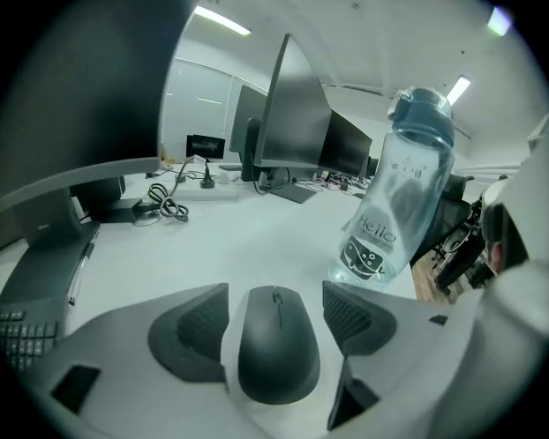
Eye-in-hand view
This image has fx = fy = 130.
(1) Give the depth of the surface at (222, 130) relative to the camera. Report lengths in inches.
Solution: ~88.8 inches
(2) From this vantage point, how far off is the surface at (178, 126) (inches)?
Solution: ~64.4 inches
(3) In terms of distance to the camera, which is greater: the surface at (169, 280) or the surface at (197, 250)?
Solution: the surface at (197, 250)
(4) Say whether the surface at (238, 140) is located less than 30 inches from the camera that shot this. (Y/N)
Solution: Y
